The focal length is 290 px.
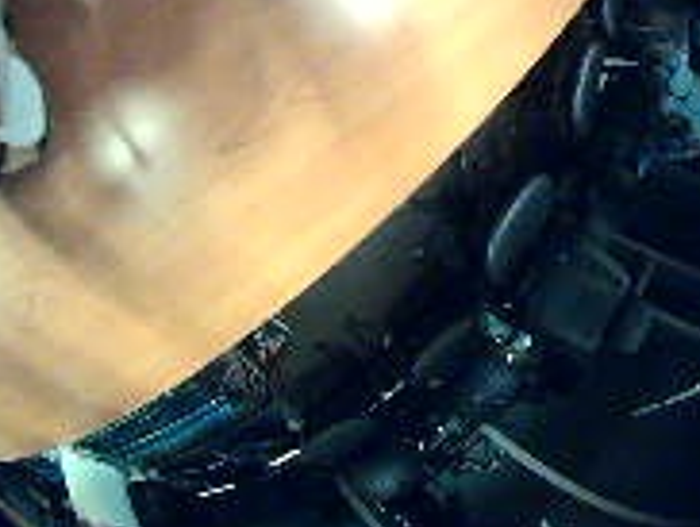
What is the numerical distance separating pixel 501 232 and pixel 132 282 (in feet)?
3.628

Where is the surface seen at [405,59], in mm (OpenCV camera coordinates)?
(38, -133, 156)

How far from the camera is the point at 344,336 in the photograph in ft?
5.961

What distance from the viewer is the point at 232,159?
142mm

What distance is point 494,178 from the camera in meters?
1.706

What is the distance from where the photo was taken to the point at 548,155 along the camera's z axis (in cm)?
182.1

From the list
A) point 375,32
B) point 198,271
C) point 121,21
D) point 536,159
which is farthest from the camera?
point 536,159

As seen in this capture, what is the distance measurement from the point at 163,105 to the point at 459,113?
0.226m

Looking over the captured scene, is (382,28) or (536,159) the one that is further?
(536,159)

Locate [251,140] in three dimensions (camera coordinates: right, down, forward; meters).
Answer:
(-0.054, -0.062, 0.141)

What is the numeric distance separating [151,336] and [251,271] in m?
0.089

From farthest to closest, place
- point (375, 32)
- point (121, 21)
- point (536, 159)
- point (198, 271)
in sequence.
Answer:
point (536, 159) > point (198, 271) > point (375, 32) > point (121, 21)

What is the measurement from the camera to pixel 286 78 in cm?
12.8

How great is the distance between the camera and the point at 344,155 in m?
0.179

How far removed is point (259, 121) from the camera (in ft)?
0.446

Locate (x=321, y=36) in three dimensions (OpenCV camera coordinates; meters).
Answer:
(-0.018, -0.118, 0.120)

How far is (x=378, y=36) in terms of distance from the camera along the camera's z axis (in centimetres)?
13.6

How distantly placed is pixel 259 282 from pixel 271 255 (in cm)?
2.4

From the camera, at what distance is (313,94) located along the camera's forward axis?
0.462 ft

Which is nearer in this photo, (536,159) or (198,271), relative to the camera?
(198,271)

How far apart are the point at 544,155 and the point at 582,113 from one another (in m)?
0.902

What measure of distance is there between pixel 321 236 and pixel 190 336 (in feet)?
0.400

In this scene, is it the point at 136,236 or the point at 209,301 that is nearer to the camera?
the point at 136,236
